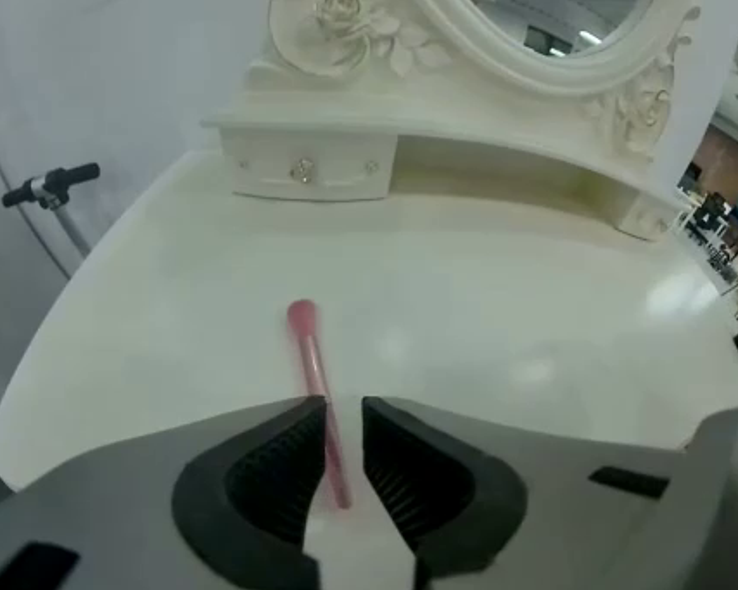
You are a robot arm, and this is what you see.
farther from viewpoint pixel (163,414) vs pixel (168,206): pixel (168,206)
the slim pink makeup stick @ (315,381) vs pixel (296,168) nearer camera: the slim pink makeup stick @ (315,381)
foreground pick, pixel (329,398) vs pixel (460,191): pixel (329,398)
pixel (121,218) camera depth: 212 millimeters
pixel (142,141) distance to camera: 270 millimeters
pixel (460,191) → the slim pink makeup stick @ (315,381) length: 293 millimeters
